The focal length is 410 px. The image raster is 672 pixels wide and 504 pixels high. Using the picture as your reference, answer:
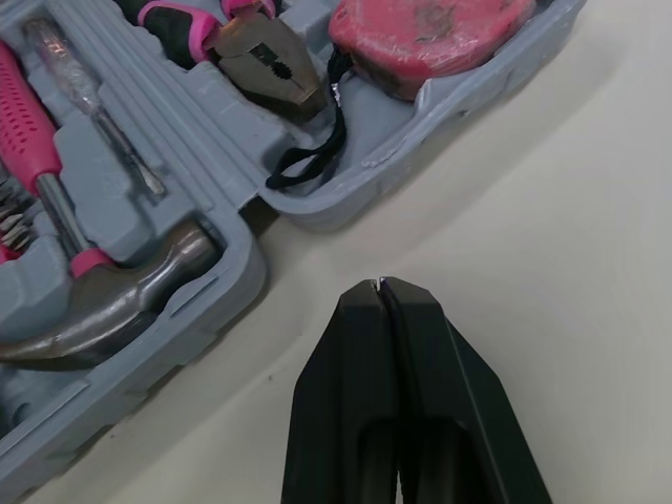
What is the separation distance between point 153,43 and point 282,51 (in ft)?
0.19

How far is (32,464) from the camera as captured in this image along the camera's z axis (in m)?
0.10

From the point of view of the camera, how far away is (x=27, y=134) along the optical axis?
0.15m

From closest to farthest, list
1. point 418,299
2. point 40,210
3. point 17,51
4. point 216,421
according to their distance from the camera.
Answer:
point 418,299
point 216,421
point 40,210
point 17,51

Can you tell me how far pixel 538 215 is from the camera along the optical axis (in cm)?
11.4

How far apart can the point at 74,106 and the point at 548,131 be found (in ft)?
0.56

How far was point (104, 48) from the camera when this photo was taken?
0.516ft

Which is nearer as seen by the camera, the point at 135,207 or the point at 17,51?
the point at 135,207

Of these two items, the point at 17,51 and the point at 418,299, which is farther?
the point at 17,51

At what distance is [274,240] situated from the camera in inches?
5.13

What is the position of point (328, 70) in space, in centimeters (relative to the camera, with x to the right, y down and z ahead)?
(-0.4, -6.0, 13.7)

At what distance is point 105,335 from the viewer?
10.8 cm

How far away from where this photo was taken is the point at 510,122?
0.13 m

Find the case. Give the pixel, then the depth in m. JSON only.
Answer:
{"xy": [336, 193], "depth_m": 0.110}

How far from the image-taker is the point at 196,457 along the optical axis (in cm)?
10.8

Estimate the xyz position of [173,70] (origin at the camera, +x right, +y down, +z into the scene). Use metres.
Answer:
(-0.060, -0.065, 0.147)

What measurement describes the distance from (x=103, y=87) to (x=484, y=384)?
0.538ft

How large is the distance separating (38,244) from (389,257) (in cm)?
11.1
